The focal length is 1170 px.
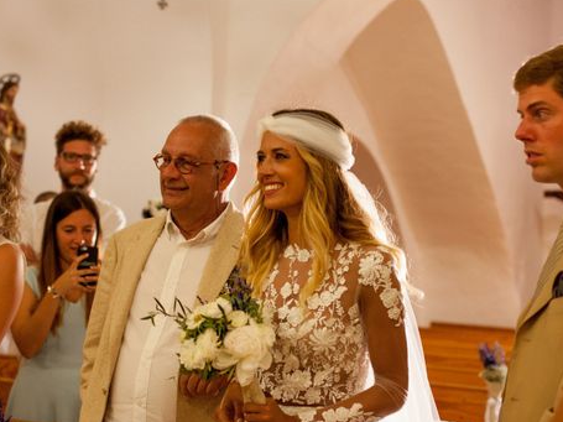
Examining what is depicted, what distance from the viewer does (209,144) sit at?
345 cm

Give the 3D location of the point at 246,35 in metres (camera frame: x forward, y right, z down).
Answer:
(7.47, -0.22, -1.12)

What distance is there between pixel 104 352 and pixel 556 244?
1389 mm

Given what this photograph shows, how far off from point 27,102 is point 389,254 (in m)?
5.89

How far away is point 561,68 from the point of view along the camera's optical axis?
8.51ft

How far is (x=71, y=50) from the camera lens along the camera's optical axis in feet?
28.5

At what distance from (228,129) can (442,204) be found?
8903 millimetres

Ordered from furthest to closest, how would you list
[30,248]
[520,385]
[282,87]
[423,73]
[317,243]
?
[423,73]
[282,87]
[30,248]
[317,243]
[520,385]

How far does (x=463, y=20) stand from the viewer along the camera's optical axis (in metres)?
10.7

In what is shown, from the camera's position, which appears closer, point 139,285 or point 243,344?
point 243,344

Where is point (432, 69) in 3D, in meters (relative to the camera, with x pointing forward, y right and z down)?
(10.63, 1.37, -1.28)

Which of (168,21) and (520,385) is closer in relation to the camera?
(520,385)

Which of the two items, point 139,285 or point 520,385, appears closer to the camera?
point 520,385

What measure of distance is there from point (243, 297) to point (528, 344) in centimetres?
69

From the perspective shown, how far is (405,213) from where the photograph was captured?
495 inches

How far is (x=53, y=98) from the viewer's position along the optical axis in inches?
339

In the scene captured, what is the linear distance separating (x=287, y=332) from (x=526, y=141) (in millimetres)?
781

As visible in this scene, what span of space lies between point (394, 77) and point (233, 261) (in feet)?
25.4

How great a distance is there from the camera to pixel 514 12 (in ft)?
39.2

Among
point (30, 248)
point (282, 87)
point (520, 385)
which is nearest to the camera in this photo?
point (520, 385)

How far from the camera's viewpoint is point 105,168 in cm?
841

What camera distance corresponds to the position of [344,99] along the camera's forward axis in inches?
439

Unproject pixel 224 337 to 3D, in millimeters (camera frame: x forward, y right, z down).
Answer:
(2732, -132, 294)
